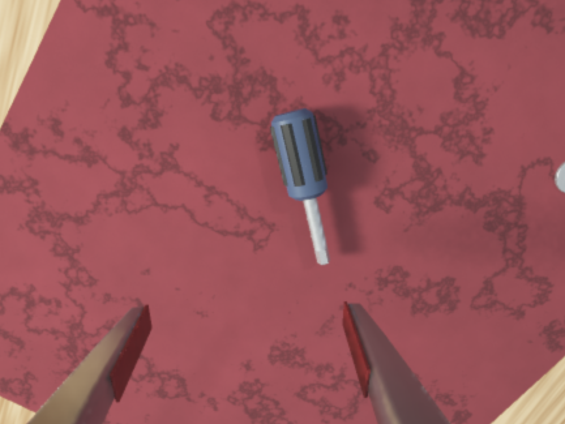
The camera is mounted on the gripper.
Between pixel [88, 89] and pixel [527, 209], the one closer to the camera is pixel [88, 89].
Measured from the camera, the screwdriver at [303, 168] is 196 mm away.
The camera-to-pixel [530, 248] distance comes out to 246 mm.
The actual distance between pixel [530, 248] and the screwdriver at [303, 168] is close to 171 mm.
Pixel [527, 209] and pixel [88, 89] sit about 285 mm from each other.
